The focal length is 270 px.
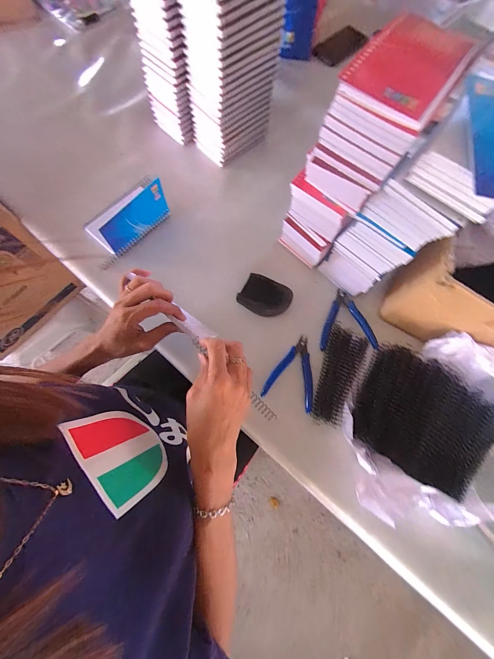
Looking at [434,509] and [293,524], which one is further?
[293,524]

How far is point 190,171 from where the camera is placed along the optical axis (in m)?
0.534

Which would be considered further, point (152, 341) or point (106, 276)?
point (106, 276)

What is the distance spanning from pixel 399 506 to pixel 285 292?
33.2 centimetres

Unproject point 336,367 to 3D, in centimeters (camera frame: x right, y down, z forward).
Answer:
(14.5, 6.2, 43.9)

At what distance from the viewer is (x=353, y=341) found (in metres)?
0.452

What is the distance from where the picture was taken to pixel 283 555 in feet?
3.277

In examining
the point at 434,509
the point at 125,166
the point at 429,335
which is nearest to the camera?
the point at 434,509

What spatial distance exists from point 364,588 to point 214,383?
1270 millimetres

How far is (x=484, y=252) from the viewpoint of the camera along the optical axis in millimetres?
392

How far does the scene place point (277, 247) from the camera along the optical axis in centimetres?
49.5

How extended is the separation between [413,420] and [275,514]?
0.916m

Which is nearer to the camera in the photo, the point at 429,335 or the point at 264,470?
the point at 429,335

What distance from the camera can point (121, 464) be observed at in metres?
0.267

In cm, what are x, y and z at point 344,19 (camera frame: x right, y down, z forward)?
(24.4, -77.2, 67.4)

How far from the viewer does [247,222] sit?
500 millimetres

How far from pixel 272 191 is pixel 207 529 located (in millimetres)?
533

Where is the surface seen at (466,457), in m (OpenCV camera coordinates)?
(0.300, 0.175, 0.370)

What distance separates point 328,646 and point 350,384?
3.839 ft

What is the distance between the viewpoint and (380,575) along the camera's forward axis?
102.3cm

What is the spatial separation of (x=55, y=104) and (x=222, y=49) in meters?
0.395

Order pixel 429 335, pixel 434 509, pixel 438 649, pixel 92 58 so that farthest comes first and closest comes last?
pixel 438 649
pixel 92 58
pixel 429 335
pixel 434 509

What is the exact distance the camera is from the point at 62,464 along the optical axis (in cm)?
21.4
